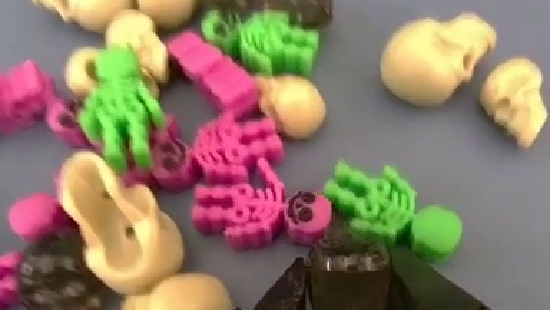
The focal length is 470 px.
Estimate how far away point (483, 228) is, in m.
0.118
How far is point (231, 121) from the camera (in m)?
0.124
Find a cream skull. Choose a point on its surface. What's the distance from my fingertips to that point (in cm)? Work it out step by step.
Where the fingertips would meet: at (325, 273), depth ≈ 11.0 cm
Cream skull: at (512, 101), depth ≈ 12.3 cm
Forward = object depth − fingertip depth = 12.3 − 11.0 = 1.3 cm
Right of the fingertips ≈ 5.1 cm
Down from the fingertips ≈ -4.3 cm
Distance = √(forward² + right² + down²) = √(1.3² + 5.1² + (-4.3)²) = 6.8 cm
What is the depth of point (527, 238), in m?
0.117
